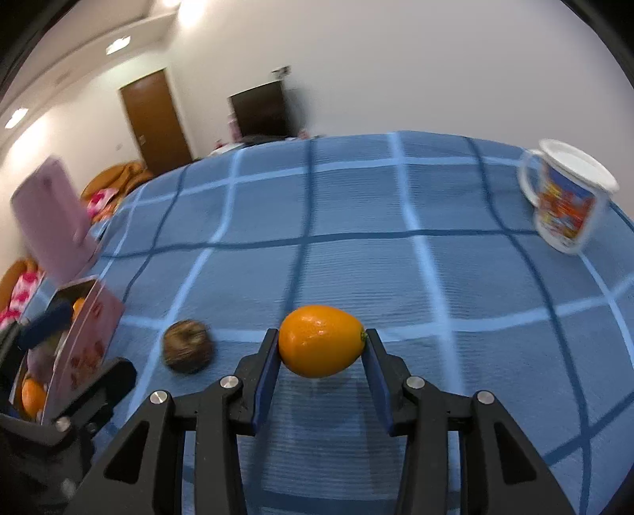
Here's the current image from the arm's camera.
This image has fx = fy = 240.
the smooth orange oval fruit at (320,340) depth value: 9.8 centimeters
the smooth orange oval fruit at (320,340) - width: 3.8 centimeters
